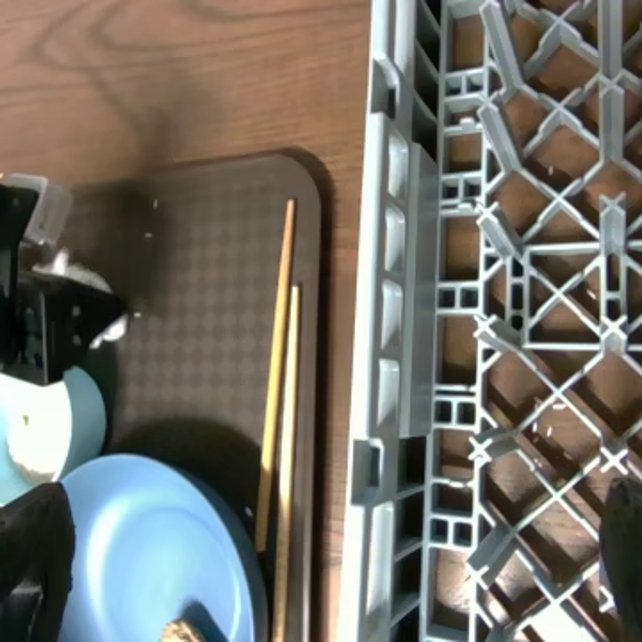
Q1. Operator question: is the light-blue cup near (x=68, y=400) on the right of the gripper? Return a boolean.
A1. false

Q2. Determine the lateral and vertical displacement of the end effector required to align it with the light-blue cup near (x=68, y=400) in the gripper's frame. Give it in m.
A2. left 0.203 metres, then down 0.159 metres

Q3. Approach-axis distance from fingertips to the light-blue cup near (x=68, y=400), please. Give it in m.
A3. 0.287 metres

